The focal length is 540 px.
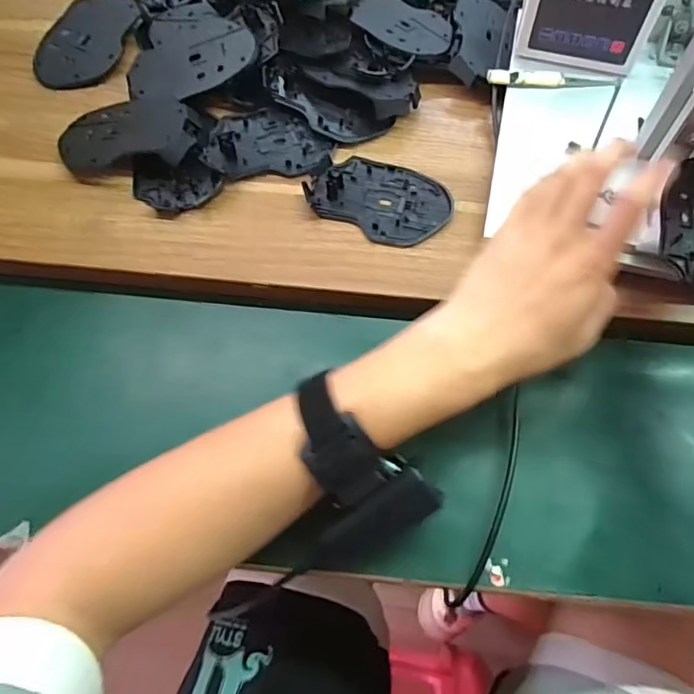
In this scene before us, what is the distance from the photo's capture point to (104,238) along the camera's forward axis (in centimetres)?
42.5

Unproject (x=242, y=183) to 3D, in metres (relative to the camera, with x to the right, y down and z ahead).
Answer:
(-0.084, -0.136, 0.436)

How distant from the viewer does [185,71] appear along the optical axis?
449 mm

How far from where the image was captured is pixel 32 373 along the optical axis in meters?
0.42

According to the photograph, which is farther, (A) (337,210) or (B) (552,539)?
(A) (337,210)

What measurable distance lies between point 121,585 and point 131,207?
10.46 inches

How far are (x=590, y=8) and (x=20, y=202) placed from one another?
47.9 centimetres

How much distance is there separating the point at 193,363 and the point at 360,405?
0.17 metres

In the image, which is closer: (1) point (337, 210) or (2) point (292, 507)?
(2) point (292, 507)

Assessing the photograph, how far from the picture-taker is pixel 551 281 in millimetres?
290

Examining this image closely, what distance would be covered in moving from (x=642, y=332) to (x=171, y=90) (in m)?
0.43

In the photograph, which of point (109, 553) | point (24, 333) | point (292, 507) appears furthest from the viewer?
point (24, 333)

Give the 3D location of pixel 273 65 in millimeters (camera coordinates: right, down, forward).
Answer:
(-64, -246, 447)

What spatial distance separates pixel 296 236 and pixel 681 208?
0.911ft

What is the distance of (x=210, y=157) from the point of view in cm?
43.3

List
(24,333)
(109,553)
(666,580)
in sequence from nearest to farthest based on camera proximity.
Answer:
(109,553), (666,580), (24,333)

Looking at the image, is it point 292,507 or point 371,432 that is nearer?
point 371,432

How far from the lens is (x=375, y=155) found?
0.44m

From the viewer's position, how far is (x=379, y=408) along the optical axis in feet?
0.97

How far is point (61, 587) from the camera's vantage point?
11.43 inches

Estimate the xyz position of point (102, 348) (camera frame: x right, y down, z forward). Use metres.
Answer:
(-0.175, -0.004, 0.420)

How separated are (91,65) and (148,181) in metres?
0.15

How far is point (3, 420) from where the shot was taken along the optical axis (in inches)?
16.08
